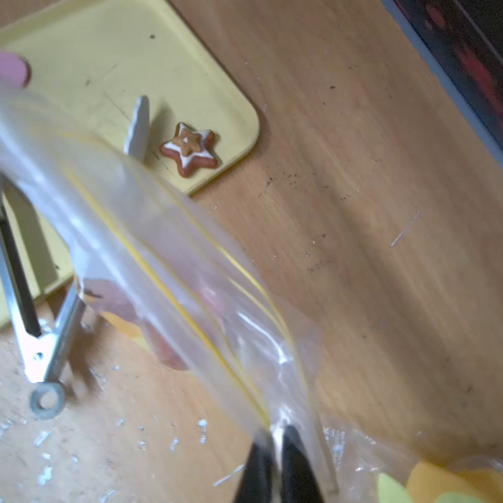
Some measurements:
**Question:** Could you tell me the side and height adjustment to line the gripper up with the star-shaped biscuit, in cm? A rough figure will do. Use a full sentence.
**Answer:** Centering the claw on the star-shaped biscuit means moving it 7 cm to the left and 6 cm up.

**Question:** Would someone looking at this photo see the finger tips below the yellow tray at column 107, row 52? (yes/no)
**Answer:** Yes.

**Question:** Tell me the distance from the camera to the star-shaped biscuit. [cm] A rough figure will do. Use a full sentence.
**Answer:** The camera's distance to the star-shaped biscuit comes out to 27 cm.

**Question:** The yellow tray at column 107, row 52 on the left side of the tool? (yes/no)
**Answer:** yes

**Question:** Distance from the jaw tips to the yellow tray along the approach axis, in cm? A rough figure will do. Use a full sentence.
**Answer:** The remaining forward travel before the fingers are even with the yellow tray is 29 cm.

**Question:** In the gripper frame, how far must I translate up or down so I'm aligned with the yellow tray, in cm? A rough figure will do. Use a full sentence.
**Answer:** From the hand camera's perspective, the yellow tray is offset from the gripper centerline by 13 cm up.

